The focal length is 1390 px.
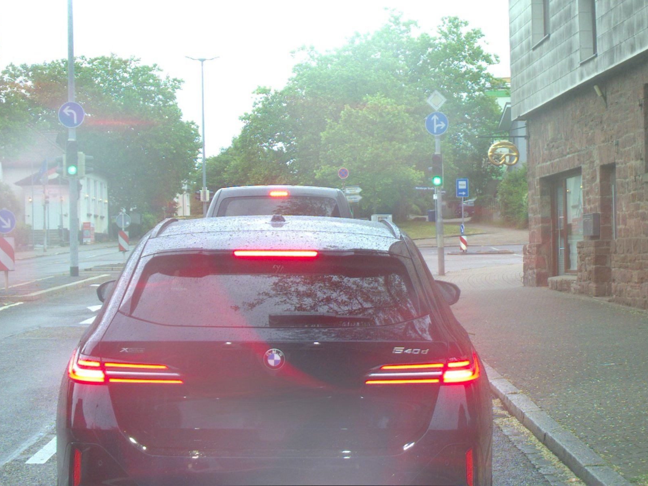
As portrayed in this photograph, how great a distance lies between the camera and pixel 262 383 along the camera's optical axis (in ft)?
17.4

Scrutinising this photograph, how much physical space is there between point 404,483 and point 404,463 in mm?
78

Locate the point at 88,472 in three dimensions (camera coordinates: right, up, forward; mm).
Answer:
(-905, -875, 5342)

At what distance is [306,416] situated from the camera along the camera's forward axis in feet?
17.3

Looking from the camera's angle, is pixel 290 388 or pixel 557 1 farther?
pixel 557 1

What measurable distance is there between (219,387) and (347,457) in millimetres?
556

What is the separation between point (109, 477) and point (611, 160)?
17.2 meters

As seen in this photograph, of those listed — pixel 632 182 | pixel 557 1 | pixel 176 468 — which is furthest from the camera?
pixel 557 1

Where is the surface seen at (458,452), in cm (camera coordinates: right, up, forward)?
(52, -80, 535)

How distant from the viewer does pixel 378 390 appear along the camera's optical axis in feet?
17.3

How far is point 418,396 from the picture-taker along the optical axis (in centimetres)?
537

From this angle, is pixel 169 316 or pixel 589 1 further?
pixel 589 1

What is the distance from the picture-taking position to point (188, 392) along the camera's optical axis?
529 centimetres

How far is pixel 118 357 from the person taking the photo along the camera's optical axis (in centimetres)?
534

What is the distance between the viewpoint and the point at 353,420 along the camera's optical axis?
5.30 metres

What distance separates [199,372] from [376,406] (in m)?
0.70

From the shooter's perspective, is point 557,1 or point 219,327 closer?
point 219,327

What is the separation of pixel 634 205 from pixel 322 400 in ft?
51.1

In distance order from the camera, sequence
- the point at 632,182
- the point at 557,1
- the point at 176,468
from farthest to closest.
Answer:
the point at 557,1, the point at 632,182, the point at 176,468

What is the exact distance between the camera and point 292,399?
5309mm

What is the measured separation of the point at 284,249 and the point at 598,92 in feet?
57.9

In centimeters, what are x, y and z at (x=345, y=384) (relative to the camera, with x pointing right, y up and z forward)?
(8, -54, 535)

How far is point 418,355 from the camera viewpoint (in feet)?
17.5
